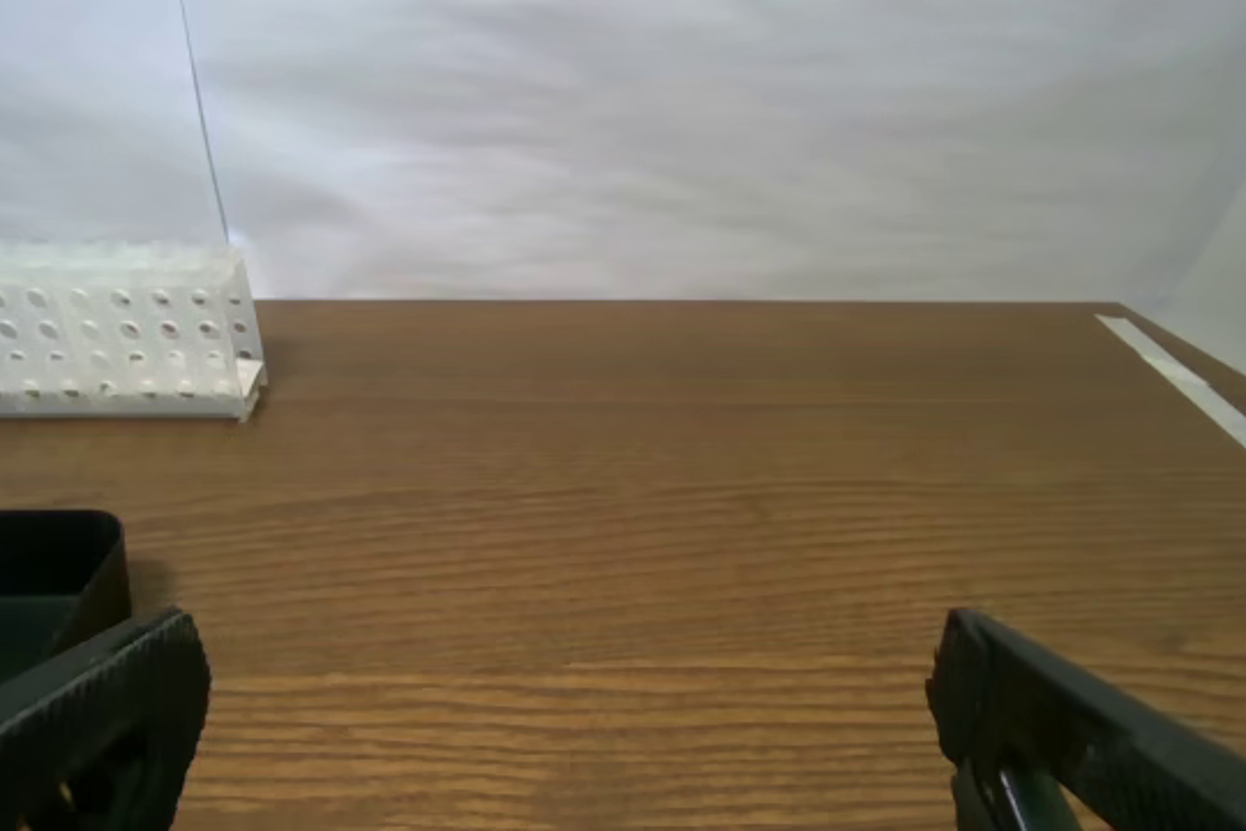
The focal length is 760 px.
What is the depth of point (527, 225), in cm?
60.2
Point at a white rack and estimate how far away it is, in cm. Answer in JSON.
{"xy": [95, 331], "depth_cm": 42.6}
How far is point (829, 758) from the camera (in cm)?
28.2
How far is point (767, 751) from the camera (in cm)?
28.2
